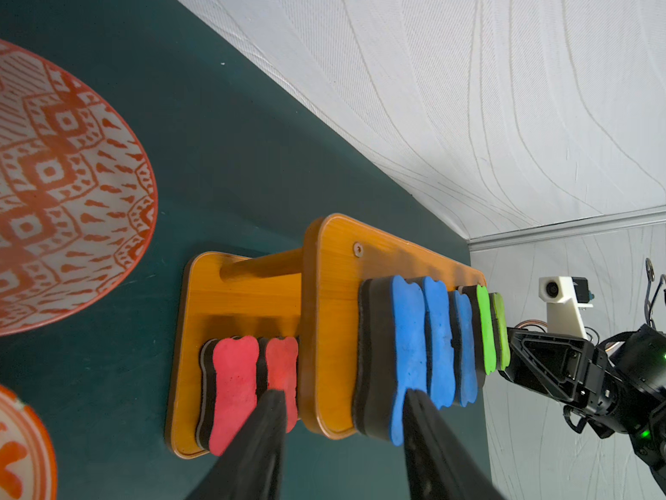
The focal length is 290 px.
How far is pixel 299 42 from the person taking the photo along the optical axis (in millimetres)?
291

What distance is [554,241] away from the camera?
72.3cm

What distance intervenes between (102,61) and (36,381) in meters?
0.19

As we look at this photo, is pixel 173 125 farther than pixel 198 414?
Yes

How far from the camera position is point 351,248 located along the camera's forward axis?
0.15m

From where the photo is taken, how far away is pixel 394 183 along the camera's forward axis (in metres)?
0.51

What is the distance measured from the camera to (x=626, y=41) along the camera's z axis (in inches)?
10.79

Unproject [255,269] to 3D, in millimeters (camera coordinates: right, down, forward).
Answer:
(-55, 13, 211)

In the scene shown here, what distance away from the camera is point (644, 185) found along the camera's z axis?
521 mm

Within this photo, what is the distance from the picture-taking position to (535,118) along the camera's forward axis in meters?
0.38

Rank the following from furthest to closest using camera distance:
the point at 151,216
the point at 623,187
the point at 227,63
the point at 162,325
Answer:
the point at 623,187, the point at 227,63, the point at 162,325, the point at 151,216

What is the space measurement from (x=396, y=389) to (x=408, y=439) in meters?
0.04

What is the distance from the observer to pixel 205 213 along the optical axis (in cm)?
24.3

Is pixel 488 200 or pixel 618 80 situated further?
pixel 488 200

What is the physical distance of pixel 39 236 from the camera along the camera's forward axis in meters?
0.16

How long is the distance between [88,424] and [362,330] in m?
0.17

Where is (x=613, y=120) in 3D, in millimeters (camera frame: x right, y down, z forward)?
(387, -167, 374)

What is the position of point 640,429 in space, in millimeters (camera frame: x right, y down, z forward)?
(333, 182, 298)

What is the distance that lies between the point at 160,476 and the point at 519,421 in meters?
0.79

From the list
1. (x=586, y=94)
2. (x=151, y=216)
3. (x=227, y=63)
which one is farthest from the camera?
(x=586, y=94)

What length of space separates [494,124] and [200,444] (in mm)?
477

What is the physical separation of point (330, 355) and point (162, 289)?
148mm

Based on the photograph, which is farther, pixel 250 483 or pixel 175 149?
pixel 175 149
